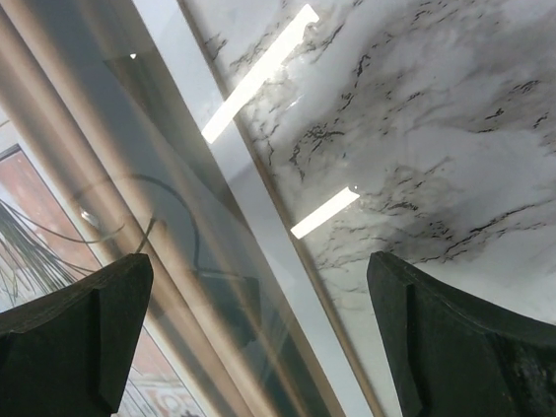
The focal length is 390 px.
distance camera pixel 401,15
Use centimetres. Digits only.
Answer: 11.6
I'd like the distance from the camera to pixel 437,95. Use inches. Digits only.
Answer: 4.8
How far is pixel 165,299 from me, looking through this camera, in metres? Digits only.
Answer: 0.223
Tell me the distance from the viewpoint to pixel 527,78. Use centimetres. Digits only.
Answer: 11.2
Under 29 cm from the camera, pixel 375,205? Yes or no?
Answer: Yes.
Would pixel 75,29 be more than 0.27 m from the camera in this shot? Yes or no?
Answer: No.
